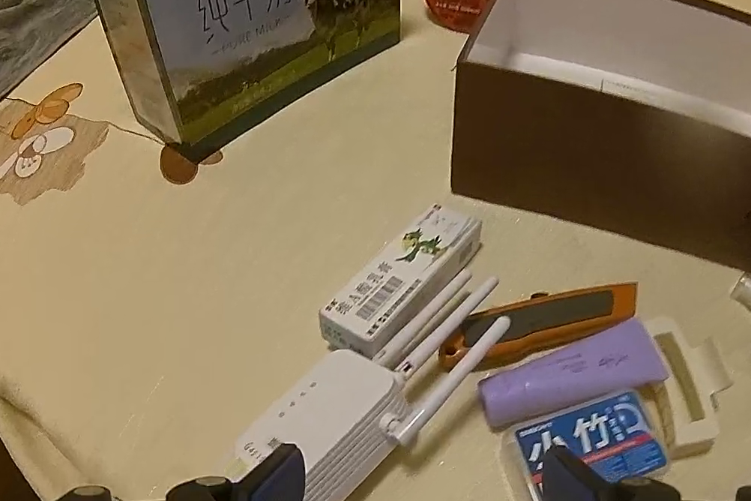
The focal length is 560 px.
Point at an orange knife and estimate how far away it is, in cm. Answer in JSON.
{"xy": [546, 323], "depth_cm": 34.0}
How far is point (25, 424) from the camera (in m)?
0.336
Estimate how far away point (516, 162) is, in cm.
38.0
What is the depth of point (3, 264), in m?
0.391
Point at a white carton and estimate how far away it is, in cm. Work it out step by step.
Location: (404, 286)
Edge pixels: (375, 256), (425, 304)
Size in pixels = √((425 - 375)² + (304 - 256)²) = 69 px
Real size ≈ 4.5 cm
Depth = focal length × real size / size in pixels = 560 × 4.5 / 69 = 36.5 cm
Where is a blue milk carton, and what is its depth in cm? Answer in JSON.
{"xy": [261, 31], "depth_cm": 41.4}
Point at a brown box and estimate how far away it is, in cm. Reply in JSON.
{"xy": [659, 173], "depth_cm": 34.4}
